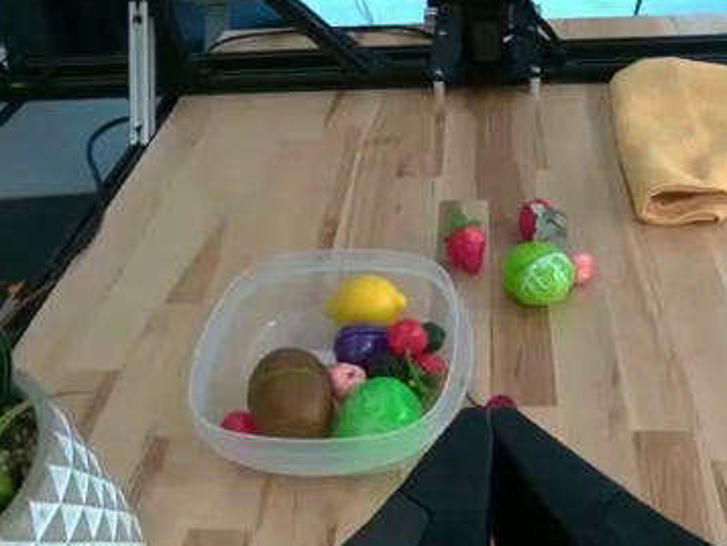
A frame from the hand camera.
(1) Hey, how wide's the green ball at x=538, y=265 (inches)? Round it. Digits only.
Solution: 2
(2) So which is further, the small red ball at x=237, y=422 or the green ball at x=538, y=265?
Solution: green ball
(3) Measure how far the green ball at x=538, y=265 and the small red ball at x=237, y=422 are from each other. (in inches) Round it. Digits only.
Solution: 9
